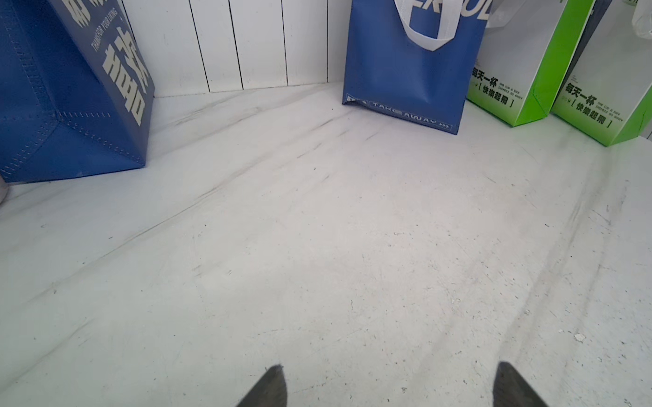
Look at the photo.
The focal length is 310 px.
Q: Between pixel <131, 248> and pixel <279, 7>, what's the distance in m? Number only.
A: 0.406
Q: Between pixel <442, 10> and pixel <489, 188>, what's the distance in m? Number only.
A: 0.233
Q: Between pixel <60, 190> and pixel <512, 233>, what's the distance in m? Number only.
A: 0.440
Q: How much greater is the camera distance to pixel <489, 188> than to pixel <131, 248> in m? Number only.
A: 0.072
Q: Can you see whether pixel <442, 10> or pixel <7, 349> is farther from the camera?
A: pixel <442, 10>
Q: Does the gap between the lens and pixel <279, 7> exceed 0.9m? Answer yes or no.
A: no
